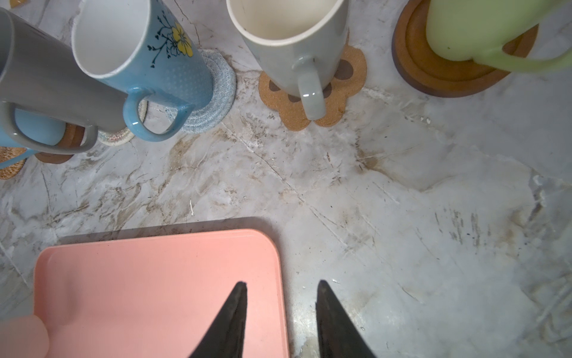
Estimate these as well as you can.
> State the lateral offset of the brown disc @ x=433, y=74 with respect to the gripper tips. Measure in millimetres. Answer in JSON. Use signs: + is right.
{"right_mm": 144}
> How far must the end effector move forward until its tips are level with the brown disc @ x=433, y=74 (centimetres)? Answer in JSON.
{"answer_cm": 14.4}
